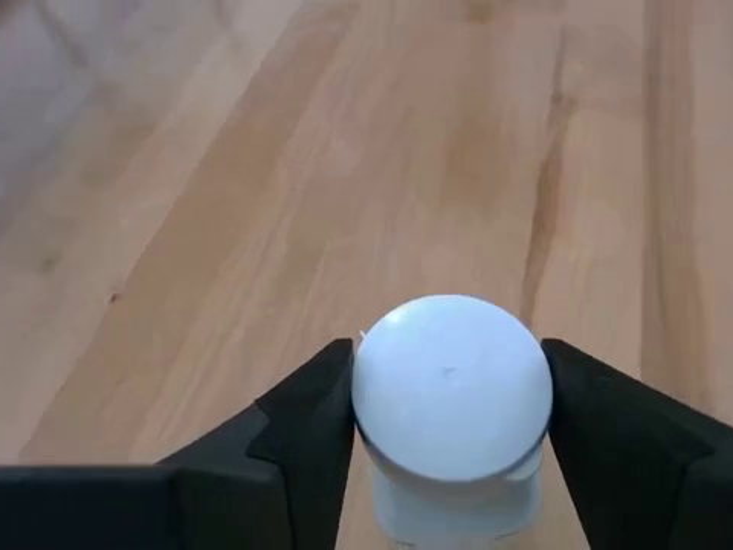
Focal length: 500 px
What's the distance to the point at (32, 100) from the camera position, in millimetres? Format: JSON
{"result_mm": 357}
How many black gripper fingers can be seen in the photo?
Two fingers
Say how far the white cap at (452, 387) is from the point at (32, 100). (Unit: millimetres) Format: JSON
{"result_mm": 388}
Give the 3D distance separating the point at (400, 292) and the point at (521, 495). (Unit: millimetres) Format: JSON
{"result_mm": 122}
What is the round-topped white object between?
It is between the two black gripper fingers.
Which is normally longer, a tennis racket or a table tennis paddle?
A tennis racket is normally longer than a table tennis paddle.
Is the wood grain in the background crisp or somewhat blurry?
The wood grain in the background looks somewhat blurry.
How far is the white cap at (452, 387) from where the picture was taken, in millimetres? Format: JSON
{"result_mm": 93}
